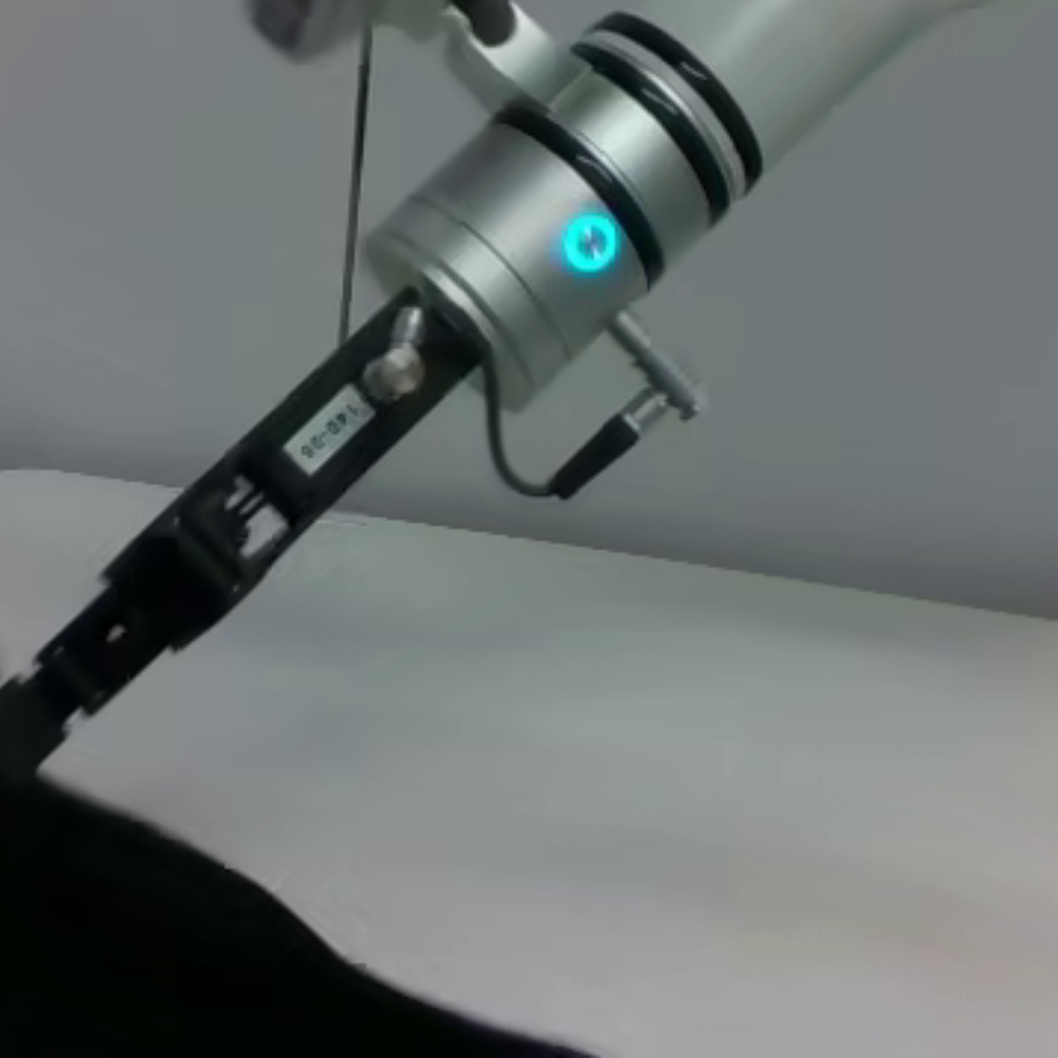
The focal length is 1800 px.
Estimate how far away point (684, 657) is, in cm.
68.5
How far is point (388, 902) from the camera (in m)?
0.501
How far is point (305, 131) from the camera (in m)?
0.804
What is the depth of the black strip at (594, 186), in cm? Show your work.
Actual size ≈ 5.7 cm
Endpoints: (515, 103), (663, 260)
Size in the image = √((663 - 515)² + (260 - 103)²) = 216 px
Distance = focal length · actual size / size in the image = 1800 · 5.7 / 216 = 47.5 cm
